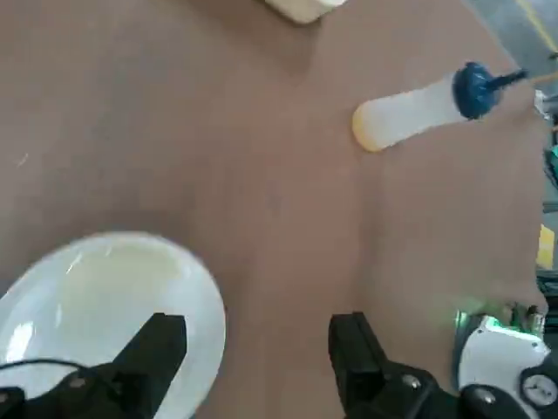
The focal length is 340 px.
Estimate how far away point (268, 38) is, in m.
0.397
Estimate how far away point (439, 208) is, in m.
0.569
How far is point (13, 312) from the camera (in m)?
0.247
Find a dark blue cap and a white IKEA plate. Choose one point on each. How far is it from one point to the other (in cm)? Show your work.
Dark blue cap: pixel (477, 91), depth ≈ 34.5 cm
White IKEA plate: pixel (80, 303), depth ≈ 27.3 cm
Gap in the image plane ≈ 41.7 cm
Depth gap = 34.5 − 27.3 = 7.2 cm
Distance = √(gap in the image plane² + depth gap²) = √(41.7² + 7.2²) = 42.3 cm
